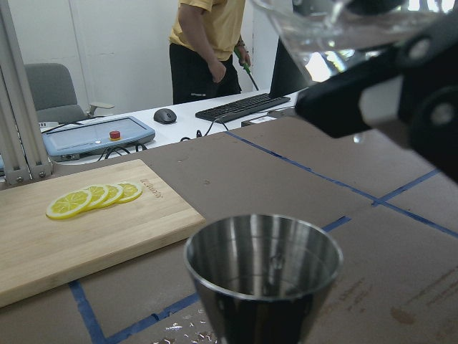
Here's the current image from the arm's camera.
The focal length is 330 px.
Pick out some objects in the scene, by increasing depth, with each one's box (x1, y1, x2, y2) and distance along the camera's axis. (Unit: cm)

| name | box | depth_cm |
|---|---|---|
| metal cup | [185, 214, 342, 344] | 13.6 |
| wooden cutting board | [0, 160, 205, 307] | 35.6 |
| yellow lemon slice | [46, 190, 92, 219] | 43.2 |
| yellow lemon slice | [84, 184, 109, 210] | 45.5 |
| yellow lemon slice | [94, 184, 123, 209] | 46.0 |
| yellow lemon slice | [117, 181, 142, 203] | 47.7 |
| black computer mouse | [153, 108, 177, 124] | 120.3 |
| black keyboard | [195, 93, 291, 123] | 128.5 |
| gray office chair | [25, 63, 114, 123] | 190.1 |

